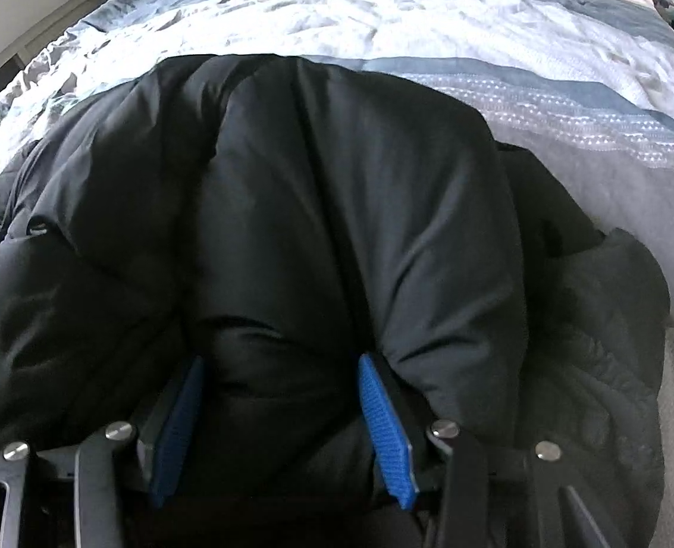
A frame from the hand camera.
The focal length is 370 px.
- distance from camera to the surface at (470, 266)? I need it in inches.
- The depth is 3.9 in.
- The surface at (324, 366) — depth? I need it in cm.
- About 11.1 cm from the camera.
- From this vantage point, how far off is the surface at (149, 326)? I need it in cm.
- I'd estimate 10.6 cm.
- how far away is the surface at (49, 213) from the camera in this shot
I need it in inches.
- The camera is 3.7 in from the surface at (49, 213).
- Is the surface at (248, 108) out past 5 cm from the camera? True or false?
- True.
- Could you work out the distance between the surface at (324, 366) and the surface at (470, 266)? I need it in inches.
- roughly 2.1 in
